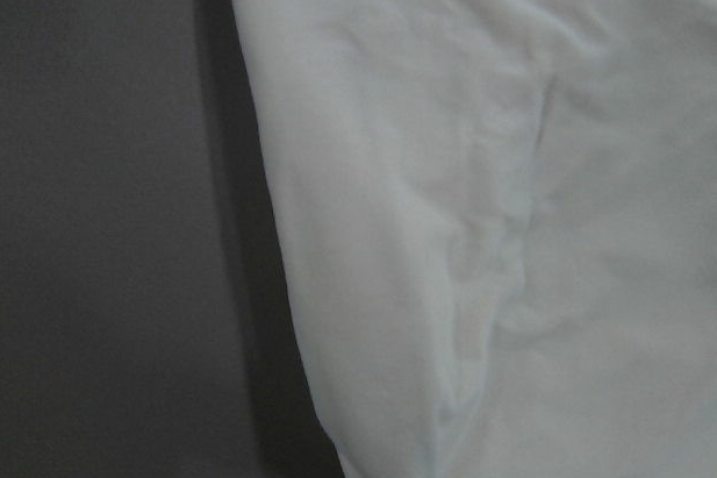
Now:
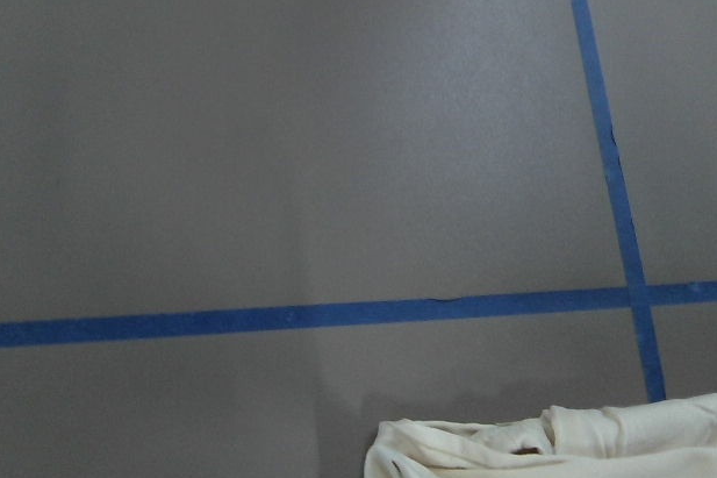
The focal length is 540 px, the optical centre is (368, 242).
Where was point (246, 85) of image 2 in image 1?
out of view
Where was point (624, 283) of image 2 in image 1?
out of view
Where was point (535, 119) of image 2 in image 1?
out of view
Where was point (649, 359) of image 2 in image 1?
out of view
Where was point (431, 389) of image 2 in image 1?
out of view
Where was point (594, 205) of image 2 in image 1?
out of view
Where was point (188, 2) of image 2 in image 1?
out of view
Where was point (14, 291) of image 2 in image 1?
out of view
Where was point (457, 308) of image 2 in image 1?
out of view
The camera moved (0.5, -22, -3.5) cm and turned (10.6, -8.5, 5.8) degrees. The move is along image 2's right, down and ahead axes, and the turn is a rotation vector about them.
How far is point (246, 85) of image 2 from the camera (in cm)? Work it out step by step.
In image 1: out of view, so can't triangulate
Depth by eye ≈ 26.1 cm
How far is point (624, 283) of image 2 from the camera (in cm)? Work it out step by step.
In image 1: out of view, so can't triangulate
Depth by eye ≈ 26.3 cm
